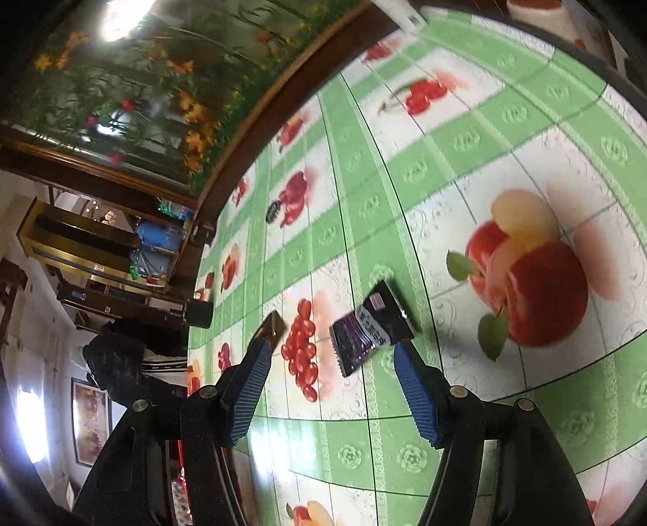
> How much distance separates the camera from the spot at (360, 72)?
around 0.283 m
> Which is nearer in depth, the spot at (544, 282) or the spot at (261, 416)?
the spot at (544, 282)
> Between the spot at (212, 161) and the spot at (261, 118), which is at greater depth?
the spot at (212, 161)
